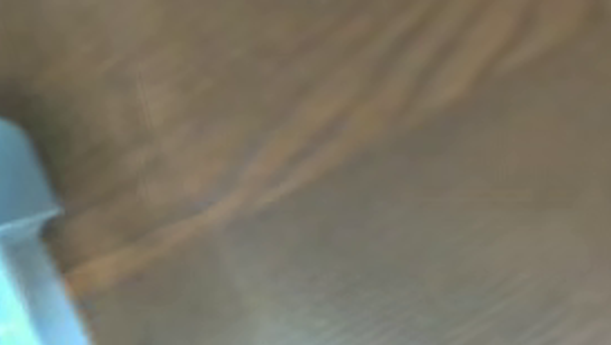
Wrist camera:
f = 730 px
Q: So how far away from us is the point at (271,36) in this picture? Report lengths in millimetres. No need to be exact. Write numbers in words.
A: four hundred twelve millimetres
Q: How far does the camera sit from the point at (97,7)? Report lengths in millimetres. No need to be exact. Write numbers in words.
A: four hundred twenty-six millimetres
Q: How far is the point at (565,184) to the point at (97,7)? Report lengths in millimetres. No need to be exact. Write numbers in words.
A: two hundred eighty-five millimetres
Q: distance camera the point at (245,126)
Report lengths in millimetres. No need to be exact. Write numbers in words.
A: four hundred fifteen millimetres
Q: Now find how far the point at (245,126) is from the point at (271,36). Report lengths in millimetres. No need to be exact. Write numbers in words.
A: fifty-four millimetres
